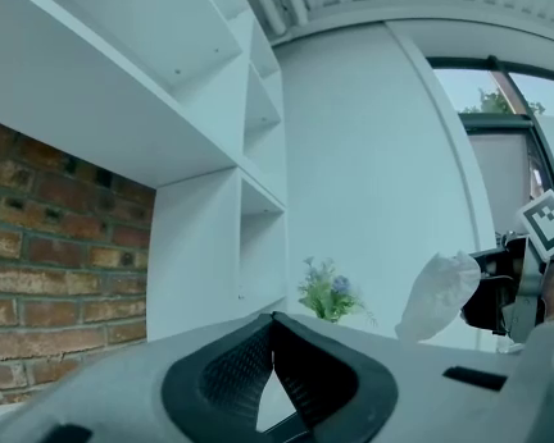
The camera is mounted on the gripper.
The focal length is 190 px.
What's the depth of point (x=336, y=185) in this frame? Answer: 860mm
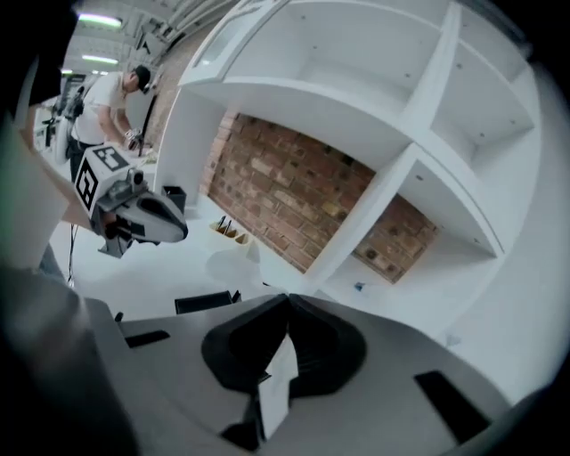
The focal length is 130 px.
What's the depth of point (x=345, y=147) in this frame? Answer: 309mm
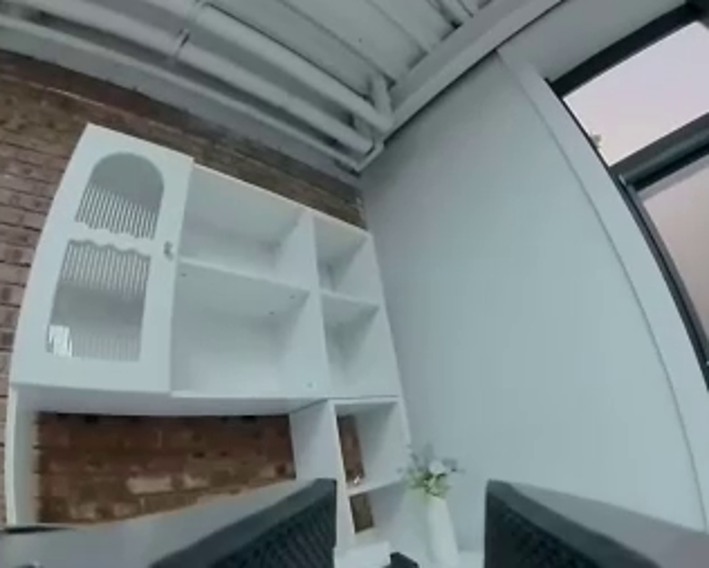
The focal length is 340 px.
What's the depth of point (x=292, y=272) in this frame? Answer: 1129mm
